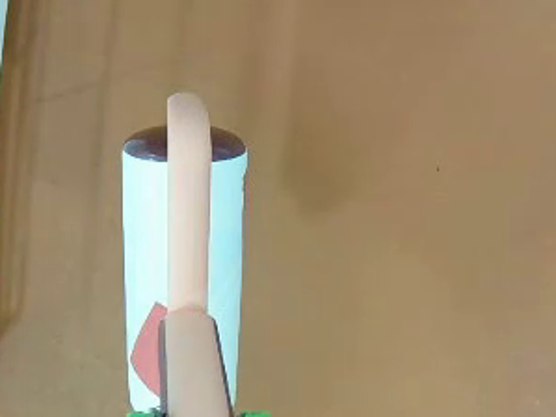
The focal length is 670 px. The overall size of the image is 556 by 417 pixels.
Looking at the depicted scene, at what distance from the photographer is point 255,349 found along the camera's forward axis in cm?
43.5

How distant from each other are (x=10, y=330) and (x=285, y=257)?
7.77 inches

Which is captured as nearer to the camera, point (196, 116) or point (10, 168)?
point (196, 116)

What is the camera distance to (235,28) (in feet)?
1.353

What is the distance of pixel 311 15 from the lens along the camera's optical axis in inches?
16.18

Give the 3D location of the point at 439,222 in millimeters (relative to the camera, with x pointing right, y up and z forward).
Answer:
(103, -7, 424)

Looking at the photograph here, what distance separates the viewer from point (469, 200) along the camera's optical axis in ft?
1.384

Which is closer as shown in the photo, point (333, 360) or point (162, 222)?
point (162, 222)

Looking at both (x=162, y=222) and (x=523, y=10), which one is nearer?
(x=162, y=222)

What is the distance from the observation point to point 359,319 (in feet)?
1.417

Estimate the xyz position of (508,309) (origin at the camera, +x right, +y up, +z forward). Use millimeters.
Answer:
(155, -64, 429)

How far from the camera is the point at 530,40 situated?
0.410m

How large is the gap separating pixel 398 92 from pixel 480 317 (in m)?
0.155

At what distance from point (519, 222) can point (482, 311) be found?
6.3 centimetres

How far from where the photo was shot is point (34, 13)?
1.354ft

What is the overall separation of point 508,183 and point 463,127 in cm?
4.6

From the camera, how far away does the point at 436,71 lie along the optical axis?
1.356 ft

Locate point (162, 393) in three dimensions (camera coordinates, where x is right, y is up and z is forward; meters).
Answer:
(-0.030, -0.049, 0.172)

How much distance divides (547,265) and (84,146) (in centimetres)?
31.3

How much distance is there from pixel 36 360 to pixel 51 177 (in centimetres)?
12.8

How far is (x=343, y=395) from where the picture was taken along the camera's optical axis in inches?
17.24
